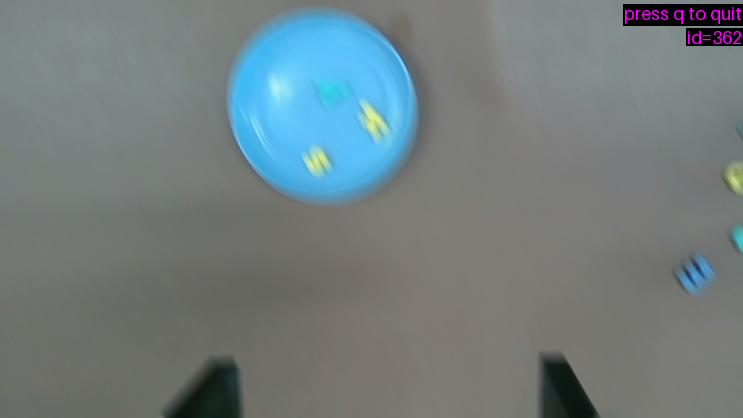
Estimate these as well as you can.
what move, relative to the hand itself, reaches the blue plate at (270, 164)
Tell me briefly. Approximately 0.162 metres left, 0.040 metres up and 0.404 metres forward.
